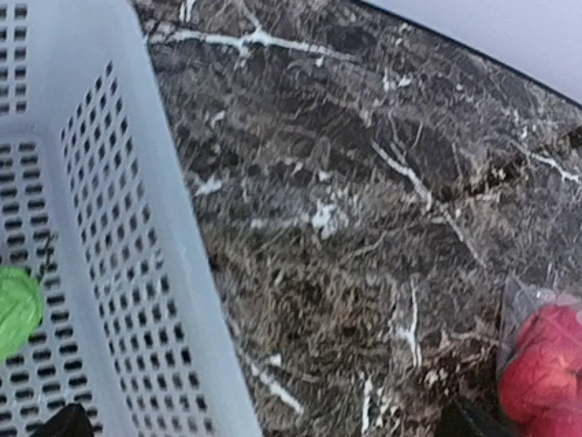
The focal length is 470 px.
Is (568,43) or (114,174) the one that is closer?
(114,174)

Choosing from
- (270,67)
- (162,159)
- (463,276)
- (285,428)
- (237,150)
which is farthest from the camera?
(463,276)

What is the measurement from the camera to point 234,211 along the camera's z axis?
1.040 feet

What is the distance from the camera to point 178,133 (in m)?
0.313

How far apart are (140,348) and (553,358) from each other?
0.314 metres

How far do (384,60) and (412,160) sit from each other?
10.9 centimetres

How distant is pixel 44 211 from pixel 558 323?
41.5 centimetres

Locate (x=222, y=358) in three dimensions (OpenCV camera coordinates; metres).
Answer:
(-0.026, 0.054, 0.175)

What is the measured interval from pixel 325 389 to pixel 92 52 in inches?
10.06

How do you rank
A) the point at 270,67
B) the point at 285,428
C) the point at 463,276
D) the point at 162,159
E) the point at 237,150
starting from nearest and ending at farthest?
1. the point at 162,159
2. the point at 285,428
3. the point at 237,150
4. the point at 270,67
5. the point at 463,276

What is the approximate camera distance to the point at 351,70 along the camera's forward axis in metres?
0.419

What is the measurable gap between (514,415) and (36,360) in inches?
13.87

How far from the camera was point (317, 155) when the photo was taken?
0.368 metres

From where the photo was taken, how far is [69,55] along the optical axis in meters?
0.215

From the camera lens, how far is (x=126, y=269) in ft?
0.683

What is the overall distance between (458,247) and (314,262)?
16.1 cm

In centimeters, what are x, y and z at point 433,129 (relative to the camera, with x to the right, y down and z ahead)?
(14.5, -8.8, 45.5)

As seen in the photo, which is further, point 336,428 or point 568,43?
point 568,43

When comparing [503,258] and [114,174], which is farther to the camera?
[503,258]

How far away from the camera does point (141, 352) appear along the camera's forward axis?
0.208 meters

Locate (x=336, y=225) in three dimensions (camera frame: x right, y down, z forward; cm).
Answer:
(3.4, 0.5, 35.6)

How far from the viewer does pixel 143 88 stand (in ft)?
0.623

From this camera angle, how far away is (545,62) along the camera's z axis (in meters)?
0.623
